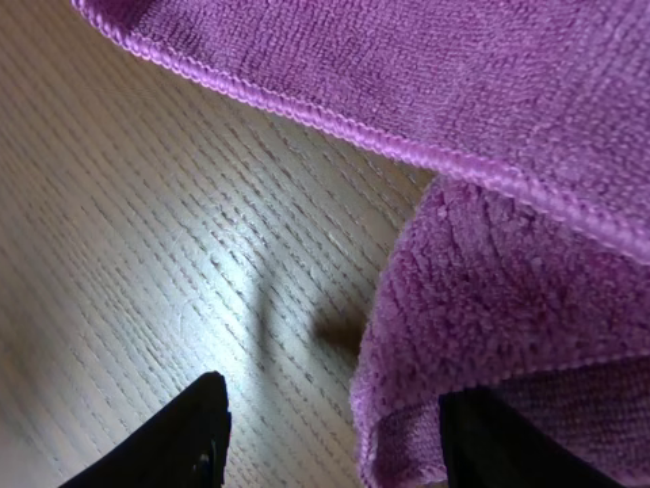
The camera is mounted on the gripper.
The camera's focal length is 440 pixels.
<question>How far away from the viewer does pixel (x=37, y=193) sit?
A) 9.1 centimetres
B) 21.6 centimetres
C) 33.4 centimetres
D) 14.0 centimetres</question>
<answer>D</answer>
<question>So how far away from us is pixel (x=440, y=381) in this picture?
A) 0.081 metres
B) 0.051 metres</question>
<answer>A</answer>
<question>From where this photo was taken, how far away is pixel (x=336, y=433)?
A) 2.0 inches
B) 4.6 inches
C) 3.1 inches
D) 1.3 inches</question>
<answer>B</answer>
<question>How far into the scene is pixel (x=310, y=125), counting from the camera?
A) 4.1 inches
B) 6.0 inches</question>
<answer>A</answer>
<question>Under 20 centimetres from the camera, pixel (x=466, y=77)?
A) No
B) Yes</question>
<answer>B</answer>
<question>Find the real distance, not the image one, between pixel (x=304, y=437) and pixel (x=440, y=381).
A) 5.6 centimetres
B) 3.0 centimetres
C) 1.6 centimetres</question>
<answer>A</answer>
